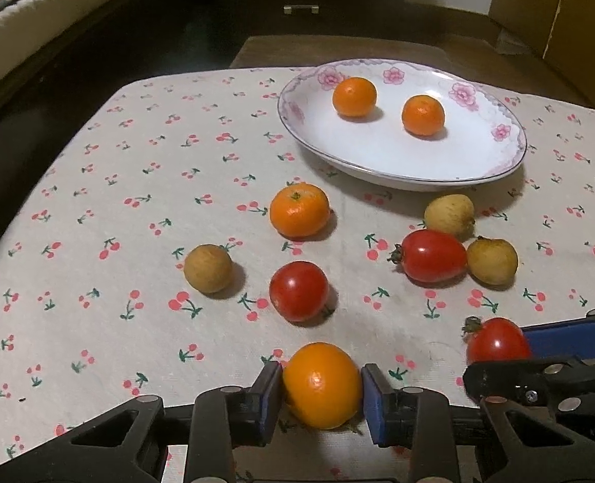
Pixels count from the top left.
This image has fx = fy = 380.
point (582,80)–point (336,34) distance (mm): 691
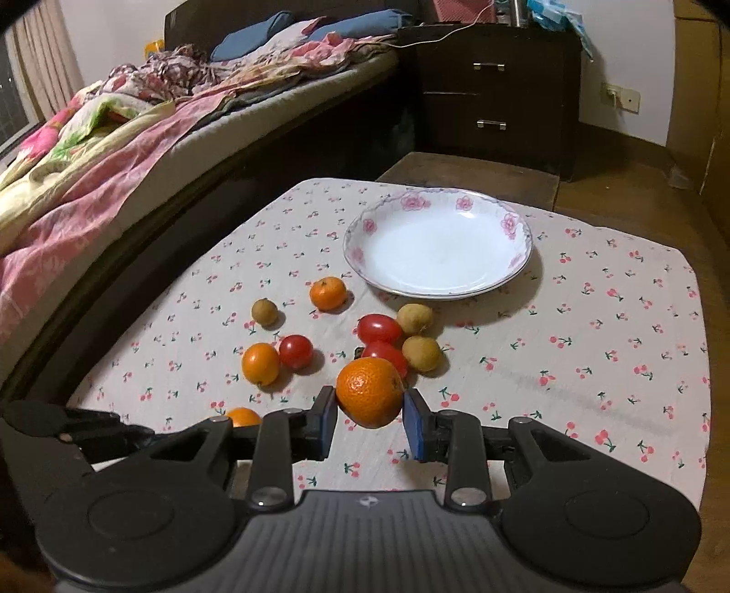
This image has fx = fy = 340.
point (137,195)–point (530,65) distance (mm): 1014
